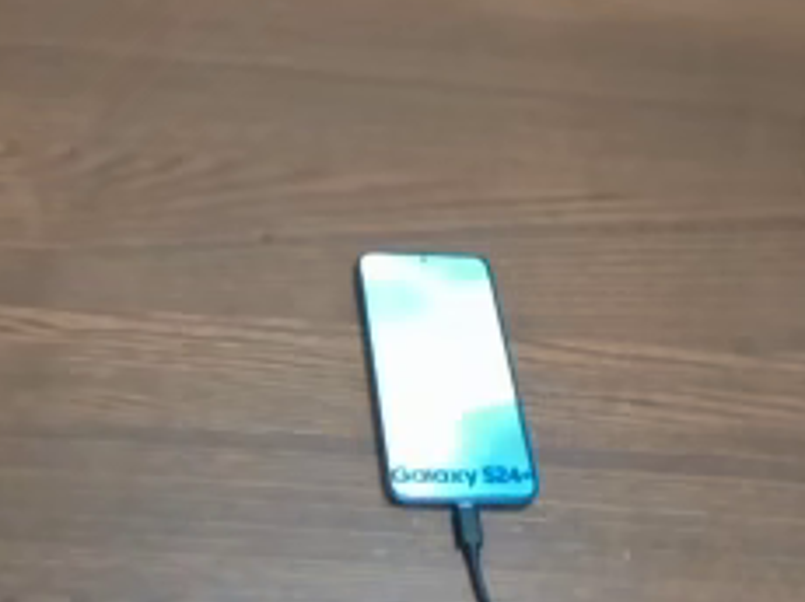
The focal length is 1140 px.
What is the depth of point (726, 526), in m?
0.567
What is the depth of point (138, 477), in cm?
53.4
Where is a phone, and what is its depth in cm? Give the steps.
Location: (446, 393)
Edge pixels: (371, 389), (513, 370)
Size in pixels = sqrt((513 - 371)**2 + (389 - 370)**2) = 143 px
Real size ~ 7.7 cm
Depth = focal length * real size / size in pixels = 1140 * 7.7 / 143 = 61.4 cm
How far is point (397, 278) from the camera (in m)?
0.621
